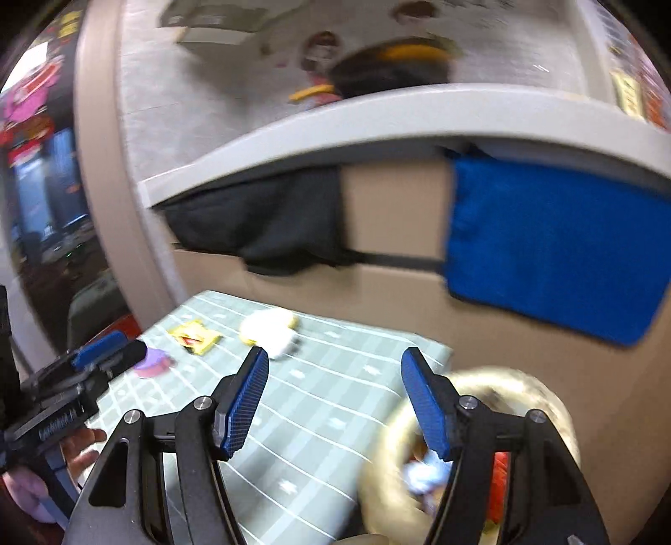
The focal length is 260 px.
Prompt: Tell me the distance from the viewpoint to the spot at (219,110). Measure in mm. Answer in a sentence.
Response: I'd estimate 860 mm.

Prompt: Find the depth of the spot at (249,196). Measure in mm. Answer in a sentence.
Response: The spot at (249,196) sits about 427 mm away.

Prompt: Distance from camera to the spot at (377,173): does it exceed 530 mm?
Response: nope

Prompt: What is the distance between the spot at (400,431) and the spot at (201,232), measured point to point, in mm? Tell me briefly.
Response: Best guess: 602 mm.

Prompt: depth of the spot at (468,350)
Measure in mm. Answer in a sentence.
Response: It's roughly 349 mm from the lens.

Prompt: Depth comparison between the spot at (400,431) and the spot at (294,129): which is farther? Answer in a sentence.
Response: The spot at (294,129) lies farther out.

